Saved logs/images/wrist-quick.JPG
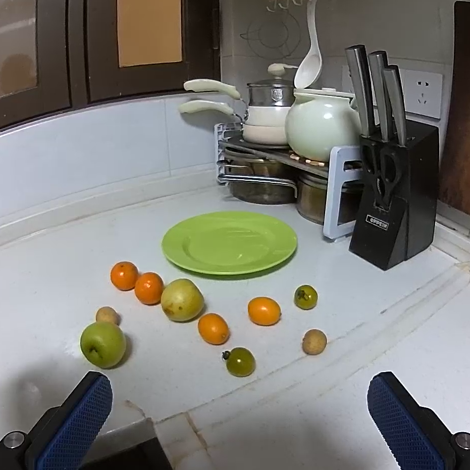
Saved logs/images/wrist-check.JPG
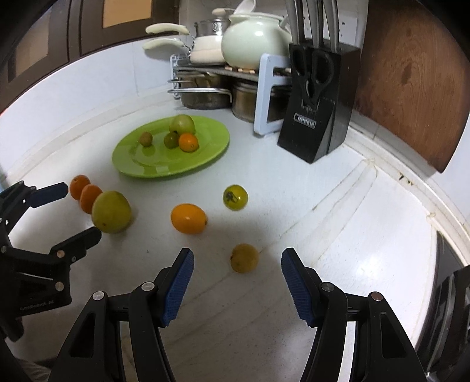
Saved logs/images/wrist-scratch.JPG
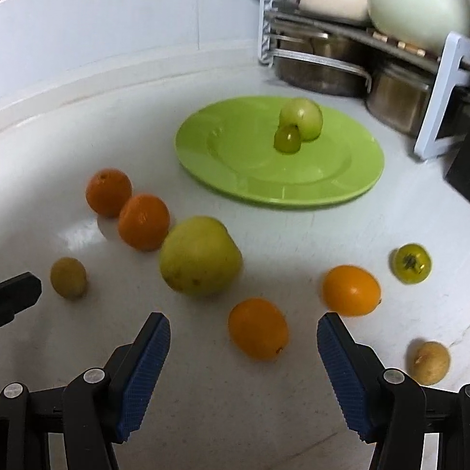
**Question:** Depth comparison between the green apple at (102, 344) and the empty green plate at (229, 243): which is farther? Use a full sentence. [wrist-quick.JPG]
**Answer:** As for the green apple at (102, 344) and the empty green plate at (229, 243), the farther away is the empty green plate.

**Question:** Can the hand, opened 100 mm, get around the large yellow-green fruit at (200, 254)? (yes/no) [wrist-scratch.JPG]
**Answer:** Yes

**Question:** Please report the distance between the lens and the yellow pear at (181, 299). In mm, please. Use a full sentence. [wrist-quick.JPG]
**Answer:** The z-distance from the camera to the yellow pear at (181, 299) is 346 mm.

